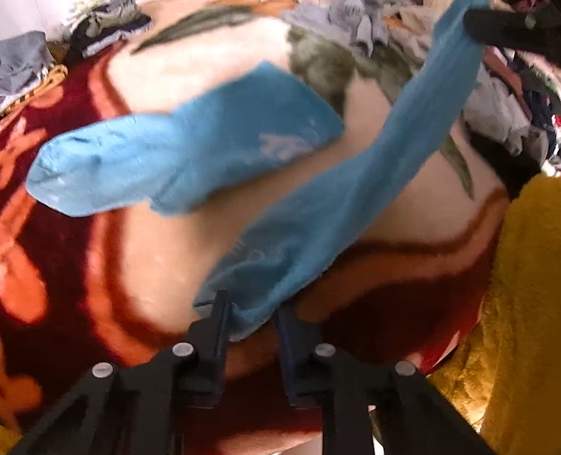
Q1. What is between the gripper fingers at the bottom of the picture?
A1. one end of a blue sock

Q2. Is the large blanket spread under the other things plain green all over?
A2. No, the blanket is patterned in cream, dark red and orange, with some green leaf shapes.

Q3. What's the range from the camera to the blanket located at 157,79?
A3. Approx. 8.3in

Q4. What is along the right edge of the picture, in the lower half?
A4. mustard-yellow fabric

